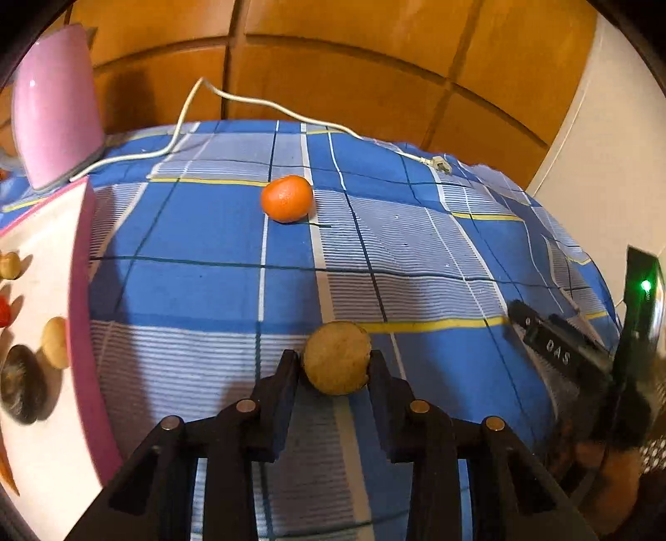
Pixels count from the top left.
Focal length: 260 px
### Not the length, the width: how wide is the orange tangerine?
40mm

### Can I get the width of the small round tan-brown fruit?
31mm

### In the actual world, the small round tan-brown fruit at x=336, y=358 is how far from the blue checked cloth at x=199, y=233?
140mm

